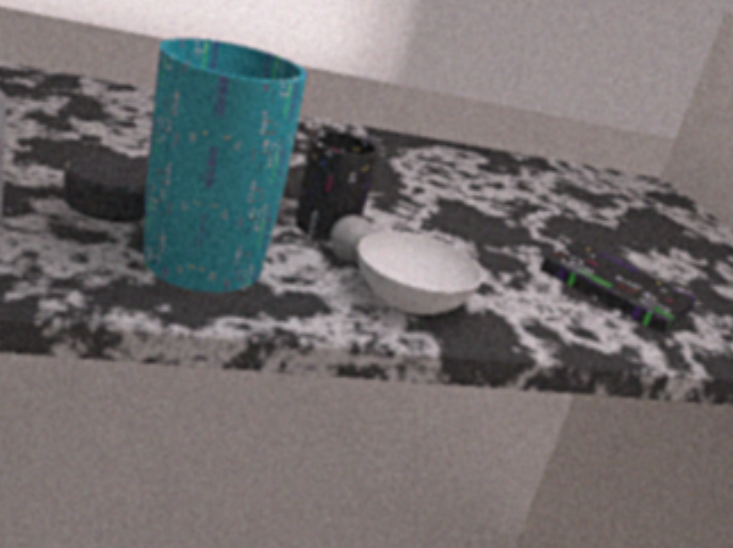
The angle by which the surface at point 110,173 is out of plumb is 89 deg.
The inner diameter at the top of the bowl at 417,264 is 10.9 cm.
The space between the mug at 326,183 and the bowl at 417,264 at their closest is 5.5 cm.
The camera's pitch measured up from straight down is 64 deg.
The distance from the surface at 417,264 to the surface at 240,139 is 22.7 cm.
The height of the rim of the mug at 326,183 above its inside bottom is 8.7 cm.
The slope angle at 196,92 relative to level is 90 deg.
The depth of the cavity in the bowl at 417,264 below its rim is 3.6 cm.
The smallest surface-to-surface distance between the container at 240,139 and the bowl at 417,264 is 7.4 cm.
